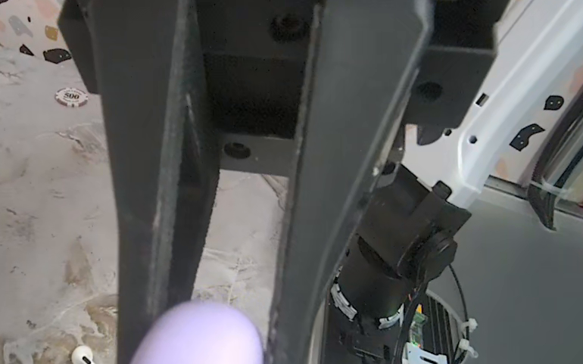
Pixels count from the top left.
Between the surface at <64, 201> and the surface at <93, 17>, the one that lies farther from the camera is the surface at <64, 201>.
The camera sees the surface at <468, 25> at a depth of 123 millimetres.
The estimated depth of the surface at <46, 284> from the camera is 407 millimetres.
